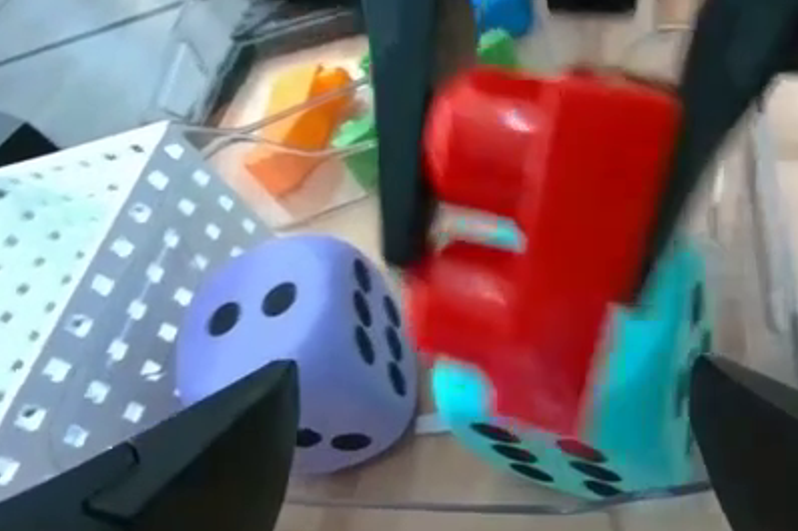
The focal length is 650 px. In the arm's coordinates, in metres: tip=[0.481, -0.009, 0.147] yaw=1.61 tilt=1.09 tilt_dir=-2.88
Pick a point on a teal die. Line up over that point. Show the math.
Teal die: pixel (626, 455)
Spot straight below the gripper: (514, 407)
Offset right in the picture ≈ 0.008 m
Offset up in the picture ≈ 0.025 m (as if seen from straight overhead; perspective puts the point's pixel below the landing spot)
Picture right, in the arm's axes = (cos(yaw), sin(yaw)) = (cos(1.61), sin(1.61)) = (-0.039, 0.999)
Picture up, in the arm's axes = (-sin(yaw), cos(yaw)) = (-0.999, -0.039)
Move = offset right × picture right + offset up × picture up = 0.008 × (-0.039, 0.999) + 0.025 × (-0.999, -0.039) = (-0.025, 0.007) m
New position = tip + move = (0.481, -0.009) + (-0.025, 0.007) = (0.456, -0.002) m
Length of the move = √((-0.025)² + 0.007²) = 0.026 m
Lined up already (within 0.02 m)? 0.026 ≥ 0.02, so no
